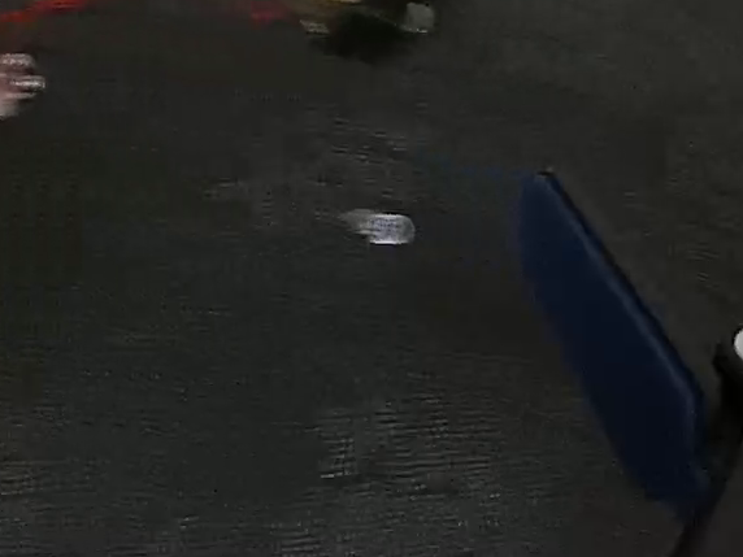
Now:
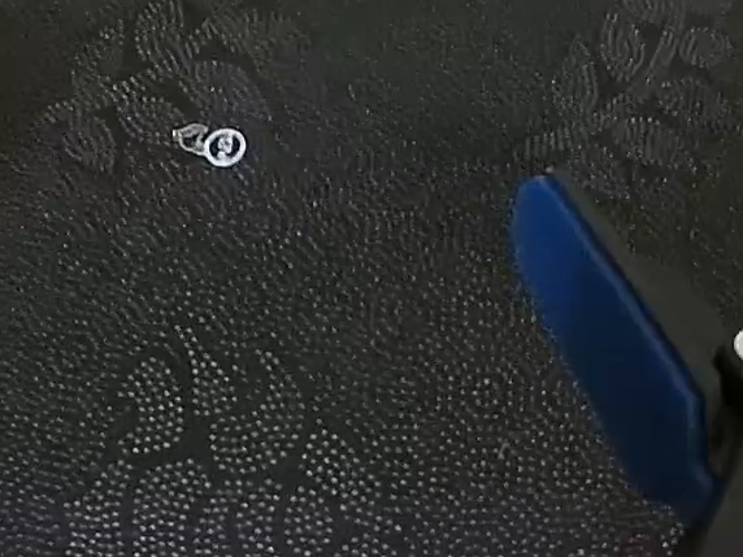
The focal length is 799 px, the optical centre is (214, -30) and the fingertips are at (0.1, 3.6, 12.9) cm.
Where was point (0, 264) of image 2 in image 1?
[189, 320]
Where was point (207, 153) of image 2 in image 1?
[379, 234]
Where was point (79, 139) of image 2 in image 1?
[260, 214]
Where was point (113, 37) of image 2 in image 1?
[282, 126]
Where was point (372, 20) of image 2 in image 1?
[497, 133]
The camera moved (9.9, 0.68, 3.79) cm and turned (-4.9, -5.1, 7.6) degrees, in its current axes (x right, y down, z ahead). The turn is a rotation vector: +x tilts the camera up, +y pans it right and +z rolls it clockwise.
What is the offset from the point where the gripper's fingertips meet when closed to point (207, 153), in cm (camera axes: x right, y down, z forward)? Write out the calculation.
Same point in image 1: (379, 234)
Lens distortion: large, but it has little effect on this depth
Corrected for the turn = (379, 234) rotated by (4.9, 5.1, -7.6) degrees = (479, 137)
Disparity in x = 479 - 207 = 272 px
Pixels from centre = 479 - 214 = 265 px
Depth = (focal length * move right - pixels from centre * move ahead) / disparity = (799 * 9.9 - 265 * 3.79) / 272 = (7910.1 - 1004.35) / 272 = 6905.75 / 272 = 25.4 cm
Right of the camera = (x - centre x) * depth / focal length = (207 - 214) * 25.4 / 799 = -0.2 cm
Down from the camera = (y - centre y) * depth / focal length = (153 - (-30)) * 25.4 / 799 = 5.8 cm
From the fingertips = (right, down, depth) - fingertips = (-0.2, 5.8, 25.4) - (0.1, 3.6, 12.9) = (-0.3, 2.2, 12.5) cm
Between the fingers? no
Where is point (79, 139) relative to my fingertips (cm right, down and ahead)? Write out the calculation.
Same point in image 1: (260, 214)
Lens distortion: small
Corrected for the turn = (260, 214) rotated by (4.9, 5.1, -7.6) degrees = (357, 131)
Disparity in x = 357 - 79 = 278 px
Pixels from centre = 357 - 214 = 143 px
Depth = (focal length * move right - pixels from centre * move ahead) / disparity = (799 * 9.9 - 143 * 3.79) / 278 = (7910.1 - 541.97) / 278 = 7368.13 / 278 = 26.5 cm
Right of the camera: about -4.6 cm
Down from the camera: about 5.8 cm
From the fingertips = (right, down, depth) - fingertips = (-4.6, 5.8, 26.5) - (0.1, 3.6, 12.9) = (-4.7, 2.2, 13.6) cm
Between the fingers? no
